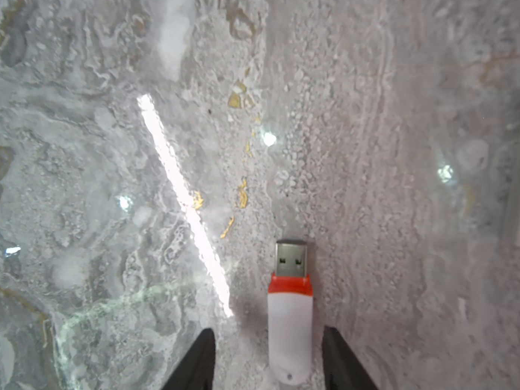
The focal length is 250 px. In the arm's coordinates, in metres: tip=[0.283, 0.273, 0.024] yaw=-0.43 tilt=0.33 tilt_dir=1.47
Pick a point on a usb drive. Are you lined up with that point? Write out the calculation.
Usb drive: pixel (289, 330)
Going straight down, the gripper lands at: (268, 337)
Offset right in the image ≈ 0.008 m
Offset up in the image ≈ 0.004 m
Image right, in the arm's axes = (cos(yaw), sin(yaw)) = (cos(-0.43), sin(-0.43)) = (0.909, -0.417)
Image up, in the arm's axes = (-sin(yaw), cos(yaw)) = (0.417, 0.909)
Move = offset right × image right + offset up × image up = 0.008 × (0.909, -0.417) + 0.004 × (0.417, 0.909) = (0.009, 0.000) m
Goal = tip + move = (0.283, 0.273) + (0.009, 0.000) = (0.292, 0.273) m
Length of the move = √(0.009² + 0.000²) = 0.009 m
Lined up (within 0.02 m)? 0.009 < 0.02, so yes
